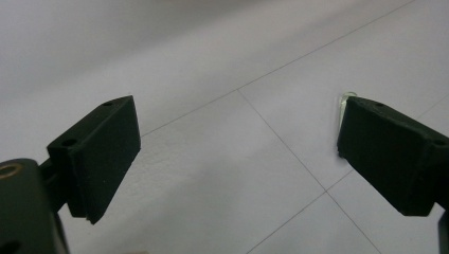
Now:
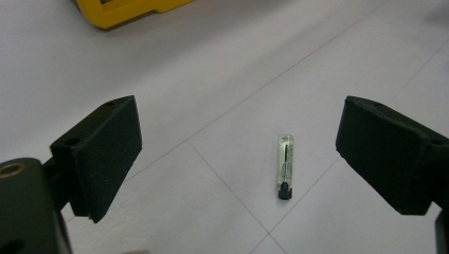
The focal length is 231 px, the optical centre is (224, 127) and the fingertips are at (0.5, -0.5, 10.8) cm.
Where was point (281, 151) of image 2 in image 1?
[341, 109]
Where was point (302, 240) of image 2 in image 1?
[365, 204]
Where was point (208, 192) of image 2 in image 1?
[258, 141]
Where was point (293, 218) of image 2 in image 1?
[355, 179]
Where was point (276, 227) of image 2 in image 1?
[335, 185]
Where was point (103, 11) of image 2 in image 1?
out of view
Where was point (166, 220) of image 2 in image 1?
[213, 163]
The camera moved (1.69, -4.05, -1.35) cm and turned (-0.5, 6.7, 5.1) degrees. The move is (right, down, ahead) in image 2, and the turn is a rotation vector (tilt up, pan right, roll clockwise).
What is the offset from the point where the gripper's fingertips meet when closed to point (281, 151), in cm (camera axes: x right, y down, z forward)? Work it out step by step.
Match in image 1: (341, 109)
Lens distortion: small
Corrected for the turn = (341, 109) rotated by (0.5, -6.7, -5.1) degrees = (307, 99)
Parallax in y = 99 − 151 = -52 px
Pixels from centre = 99 − 127 = -28 px
Depth = (focal length × move down − pixels from centre × move ahead) / parallax = (231 × (-4.05) − (-28) × (-1.35)) / (-52) = (-935.55 − 37.8) / (-52) = -973.35 / (-52) = 18.7 cm
Right of the camera = (x − centre x) × depth / focal length = (281 − 224) × 18.7 / 231 = 4.6 cm
Down from the camera = (y − centre y) × depth / focal length = (151 − 127) × 18.7 / 231 = 1.9 cm
Offset = (right, down, depth) − fingertips = (4.6, 1.9, 18.7) − (0.5, -0.5, 10.8) = (4.1, 2.4, 7.9) cm
Would the fingertips close on that exact spot? no
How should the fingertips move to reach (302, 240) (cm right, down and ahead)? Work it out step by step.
Match in image 1: (365, 204)
Lens distortion: small
Corrected for the turn = (365, 204) rotated by (0.5, -6.7, -5.1) degrees = (336, 186)
Parallax in y = 186 − 240 = -54 px
Pixels from centre = 186 − 127 = 59 px
Depth = (focal length × move down − pixels from centre × move ahead) / parallax = (231 × (-4.05) − 59 × (-1.35)) / (-54) = (-935.55 − (-79.65)) / (-54) = -855.9 / (-54) = 15.8 cm
Right of the camera = (x − centre x) × depth / focal length = (302 − 224) × 15.8 / 231 = 5.3 cm
Down from the camera = (y − centre y) × depth / focal length = (240 − 127) × 15.8 / 231 = 7.7 cm
Offset = (right, down, depth) − fingertips = (5.3, 7.7, 15.8) − (0.5, -0.5, 10.8) = (4.8, 8.2, 5.0) cm
Would the fingertips close on that exact spot? no
